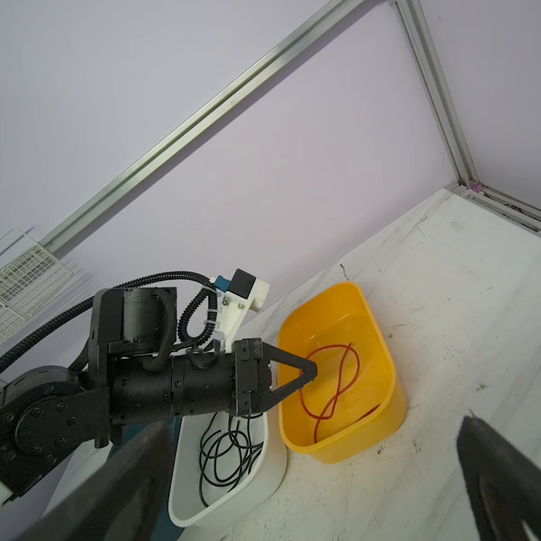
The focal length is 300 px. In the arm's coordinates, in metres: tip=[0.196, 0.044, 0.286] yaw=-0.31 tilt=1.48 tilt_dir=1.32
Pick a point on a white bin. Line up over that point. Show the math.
White bin: pixel (272, 449)
Where the gripper would land: below the image
Gap right in the image ≈ -0.210 m
Gap up in the image ≈ 0.151 m
Image right, in the arm's axes = (cos(yaw), sin(yaw)) = (cos(-0.31), sin(-0.31)) = (0.952, -0.305)
Image up, in the arm's axes = (-sin(yaw), cos(yaw)) = (0.305, 0.952)
Move = gap right × image right + gap up × image up = -0.210 × (0.952, -0.305) + 0.151 × (0.305, 0.952) = (-0.154, 0.208) m
New position = tip + move = (0.196, 0.044) + (-0.154, 0.208) = (0.042, 0.252) m
Distance to move = √((-0.154)² + 0.208²) = 0.259 m
Lined up before the move (within 0.02 m)? 0.259 ≥ 0.02, so no
